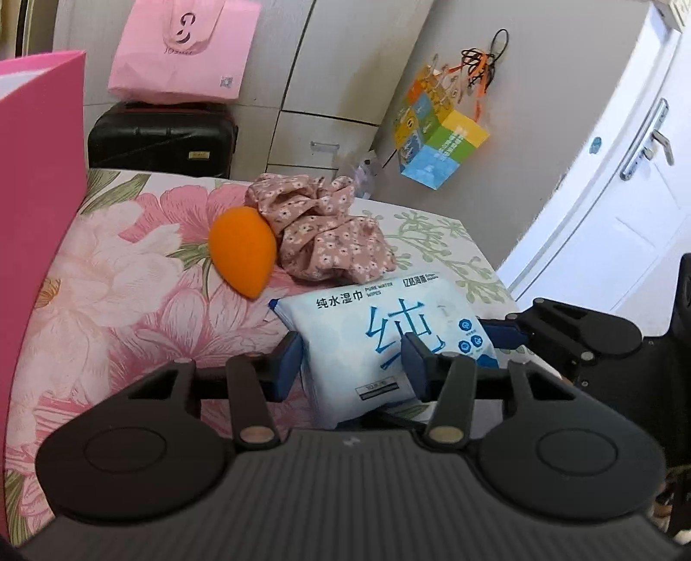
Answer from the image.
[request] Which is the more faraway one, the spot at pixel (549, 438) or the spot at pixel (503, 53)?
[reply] The spot at pixel (503, 53).
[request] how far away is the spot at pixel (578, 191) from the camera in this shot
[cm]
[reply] Around 48.8 cm.
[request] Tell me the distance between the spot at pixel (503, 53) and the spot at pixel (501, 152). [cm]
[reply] Around 25.3 cm.
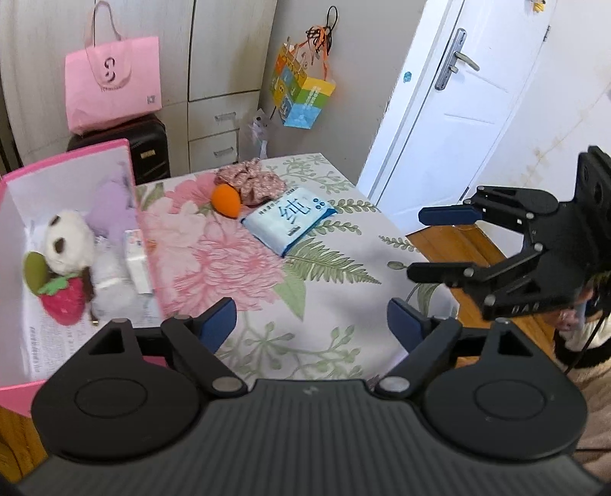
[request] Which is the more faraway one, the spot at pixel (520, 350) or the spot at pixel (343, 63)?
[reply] The spot at pixel (343, 63).
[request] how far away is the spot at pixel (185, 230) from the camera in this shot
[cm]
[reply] Around 36.6 cm.
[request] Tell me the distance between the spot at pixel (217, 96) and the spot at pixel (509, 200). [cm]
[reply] Around 113.0 cm.
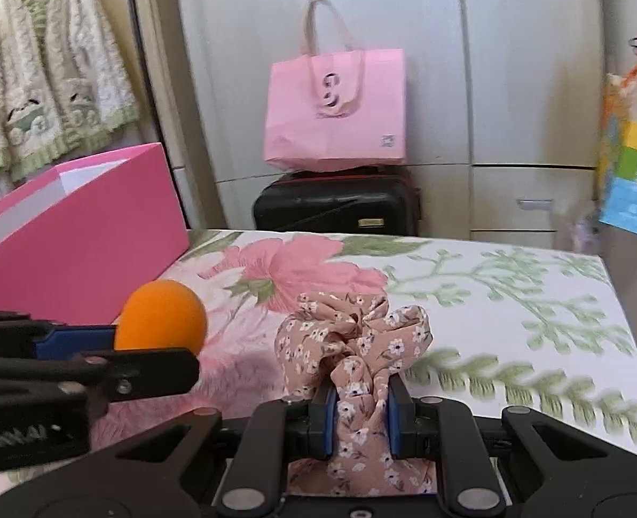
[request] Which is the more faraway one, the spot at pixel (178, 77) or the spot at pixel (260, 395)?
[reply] The spot at pixel (178, 77).
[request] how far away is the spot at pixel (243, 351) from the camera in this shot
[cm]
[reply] Around 24.2 cm.
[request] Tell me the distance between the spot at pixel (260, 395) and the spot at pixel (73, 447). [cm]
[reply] Around 13.3 cm.
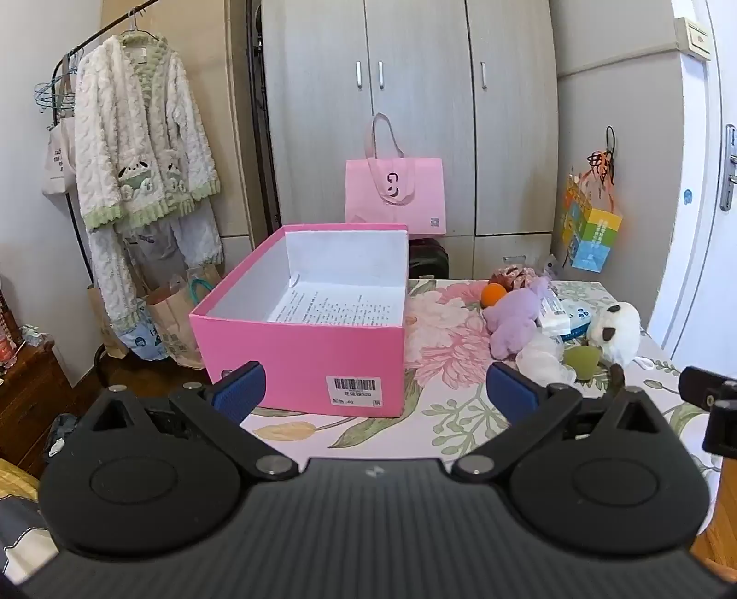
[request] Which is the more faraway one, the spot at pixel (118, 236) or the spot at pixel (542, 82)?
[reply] The spot at pixel (542, 82).
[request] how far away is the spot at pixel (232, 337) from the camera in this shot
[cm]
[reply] Around 29.2 cm.
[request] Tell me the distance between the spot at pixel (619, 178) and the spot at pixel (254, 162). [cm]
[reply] Around 131.1 cm.
